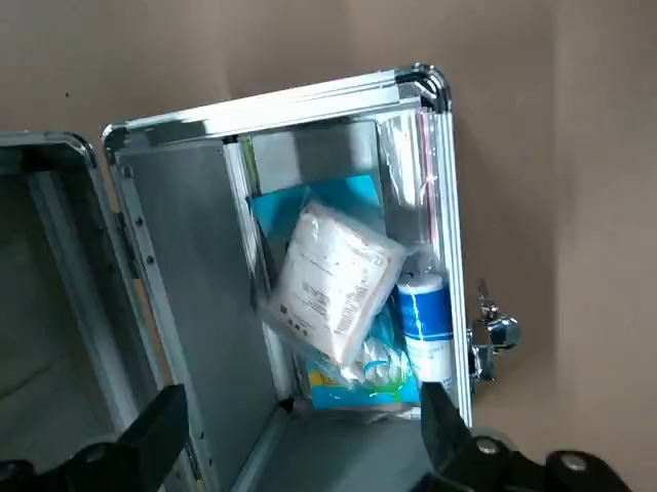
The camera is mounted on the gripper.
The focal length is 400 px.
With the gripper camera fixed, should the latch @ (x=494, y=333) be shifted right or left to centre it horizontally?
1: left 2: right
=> 1
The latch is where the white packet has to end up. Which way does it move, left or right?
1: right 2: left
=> 1
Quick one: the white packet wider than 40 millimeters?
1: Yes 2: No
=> 1
